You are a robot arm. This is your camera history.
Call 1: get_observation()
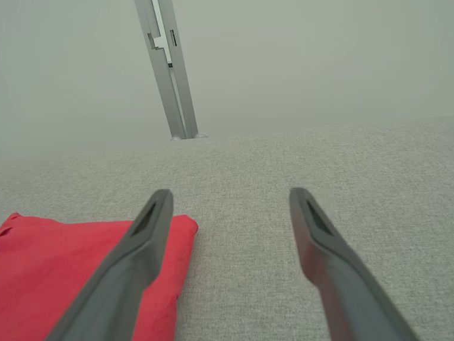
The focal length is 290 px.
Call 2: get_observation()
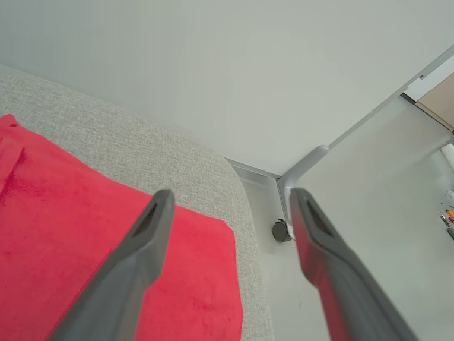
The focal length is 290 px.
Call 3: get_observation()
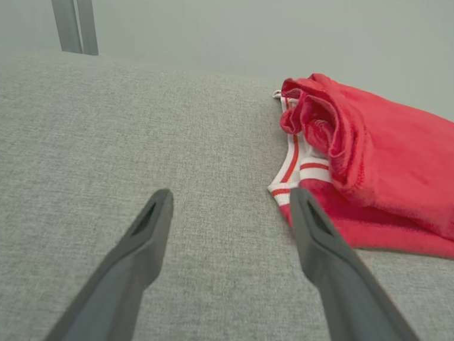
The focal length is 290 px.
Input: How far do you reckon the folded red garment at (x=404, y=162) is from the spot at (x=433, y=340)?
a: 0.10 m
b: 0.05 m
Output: a
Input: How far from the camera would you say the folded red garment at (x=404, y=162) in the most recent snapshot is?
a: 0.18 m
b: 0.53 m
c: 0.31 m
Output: a
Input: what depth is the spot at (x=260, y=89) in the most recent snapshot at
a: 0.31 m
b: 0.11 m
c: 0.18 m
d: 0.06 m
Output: a
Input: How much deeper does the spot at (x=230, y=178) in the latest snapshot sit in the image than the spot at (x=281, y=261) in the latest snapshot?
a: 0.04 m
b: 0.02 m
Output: a
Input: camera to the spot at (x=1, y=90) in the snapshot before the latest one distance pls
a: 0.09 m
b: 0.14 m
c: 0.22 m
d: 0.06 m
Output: c
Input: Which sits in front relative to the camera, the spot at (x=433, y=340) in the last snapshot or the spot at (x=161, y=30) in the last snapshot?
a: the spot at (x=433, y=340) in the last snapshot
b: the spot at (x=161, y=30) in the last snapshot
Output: a
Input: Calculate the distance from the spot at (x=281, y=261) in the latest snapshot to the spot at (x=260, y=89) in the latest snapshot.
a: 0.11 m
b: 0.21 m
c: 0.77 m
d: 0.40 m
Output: b
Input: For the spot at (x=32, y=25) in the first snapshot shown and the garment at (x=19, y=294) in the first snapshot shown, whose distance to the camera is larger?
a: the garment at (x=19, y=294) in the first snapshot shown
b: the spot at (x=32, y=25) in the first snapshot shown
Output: b
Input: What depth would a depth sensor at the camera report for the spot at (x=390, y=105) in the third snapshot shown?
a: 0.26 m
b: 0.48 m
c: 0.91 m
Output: a
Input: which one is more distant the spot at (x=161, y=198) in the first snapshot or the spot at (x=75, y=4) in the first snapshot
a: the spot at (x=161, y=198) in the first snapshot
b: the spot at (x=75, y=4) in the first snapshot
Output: b
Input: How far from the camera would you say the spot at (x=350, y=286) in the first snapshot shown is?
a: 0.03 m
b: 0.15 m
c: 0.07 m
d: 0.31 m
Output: c
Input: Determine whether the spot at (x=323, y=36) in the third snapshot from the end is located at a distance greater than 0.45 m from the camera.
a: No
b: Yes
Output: b
